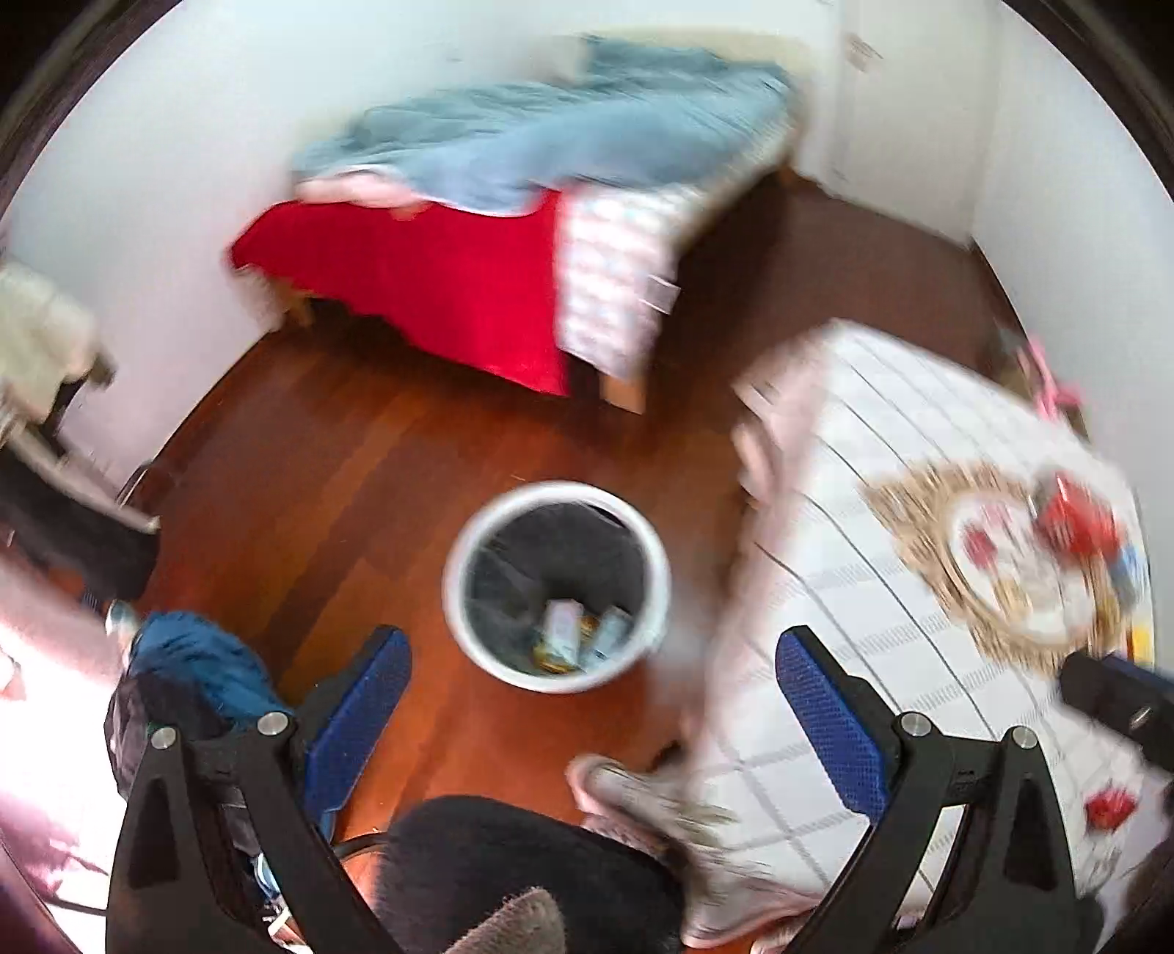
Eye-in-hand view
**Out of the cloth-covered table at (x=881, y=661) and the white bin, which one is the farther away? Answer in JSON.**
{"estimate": "white bin"}

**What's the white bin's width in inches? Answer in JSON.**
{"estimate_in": 10.0}

